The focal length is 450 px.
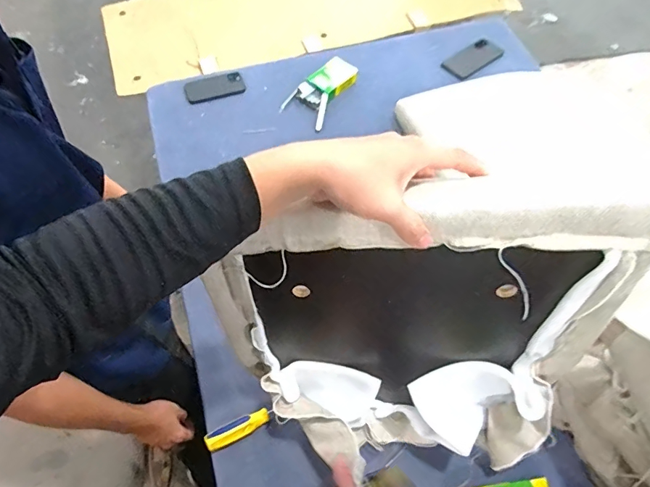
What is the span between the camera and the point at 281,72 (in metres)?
1.180

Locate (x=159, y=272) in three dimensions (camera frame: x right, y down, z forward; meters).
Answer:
(-0.141, 0.025, 0.360)

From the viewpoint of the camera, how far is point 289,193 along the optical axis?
0.395 meters

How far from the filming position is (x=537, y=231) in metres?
0.431

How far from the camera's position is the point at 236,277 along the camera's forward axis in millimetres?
488

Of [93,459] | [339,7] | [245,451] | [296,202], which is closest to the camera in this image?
[296,202]

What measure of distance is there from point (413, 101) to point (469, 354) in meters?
0.686

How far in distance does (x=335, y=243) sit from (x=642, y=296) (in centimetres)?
36.3

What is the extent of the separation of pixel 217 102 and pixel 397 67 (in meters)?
0.465

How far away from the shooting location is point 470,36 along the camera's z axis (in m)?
1.325

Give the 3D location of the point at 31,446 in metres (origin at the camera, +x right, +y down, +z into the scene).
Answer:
(-0.606, 0.417, 0.813)

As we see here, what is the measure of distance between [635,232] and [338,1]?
4.238 feet

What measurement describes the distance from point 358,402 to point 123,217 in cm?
55.3

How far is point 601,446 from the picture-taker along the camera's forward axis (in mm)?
709

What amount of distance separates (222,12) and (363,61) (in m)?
0.476

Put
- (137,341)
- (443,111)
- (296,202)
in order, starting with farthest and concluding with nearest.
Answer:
(443,111) → (137,341) → (296,202)

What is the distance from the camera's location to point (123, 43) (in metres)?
1.295

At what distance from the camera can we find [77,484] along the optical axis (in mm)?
811

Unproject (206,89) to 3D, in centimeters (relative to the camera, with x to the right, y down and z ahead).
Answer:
(-30.7, -38.5, 115.1)

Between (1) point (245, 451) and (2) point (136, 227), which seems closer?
(2) point (136, 227)

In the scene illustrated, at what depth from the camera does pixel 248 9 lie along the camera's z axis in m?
1.387

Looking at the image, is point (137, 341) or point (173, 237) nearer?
point (173, 237)

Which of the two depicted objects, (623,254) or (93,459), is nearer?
(623,254)
